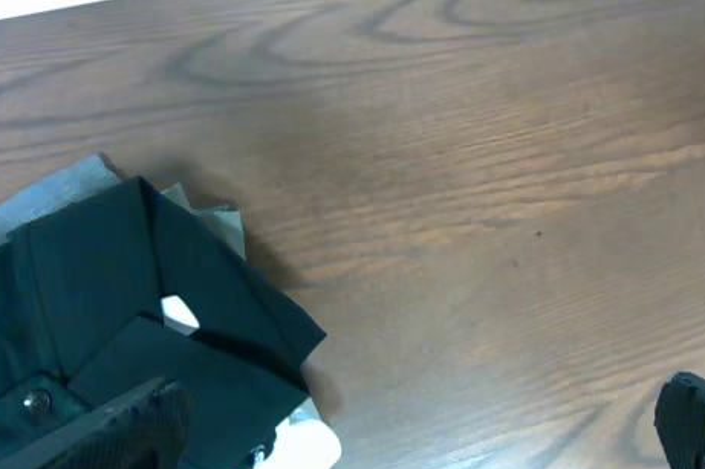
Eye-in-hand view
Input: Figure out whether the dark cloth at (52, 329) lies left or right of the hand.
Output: Left.
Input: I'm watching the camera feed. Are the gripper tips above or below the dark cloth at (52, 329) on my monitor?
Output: Below.
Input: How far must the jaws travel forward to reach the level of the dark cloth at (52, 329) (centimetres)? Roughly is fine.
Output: About 15 cm.
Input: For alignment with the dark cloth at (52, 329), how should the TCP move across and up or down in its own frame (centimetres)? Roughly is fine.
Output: 21 cm to the left / 10 cm down.
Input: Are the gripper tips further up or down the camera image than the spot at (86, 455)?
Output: Up.
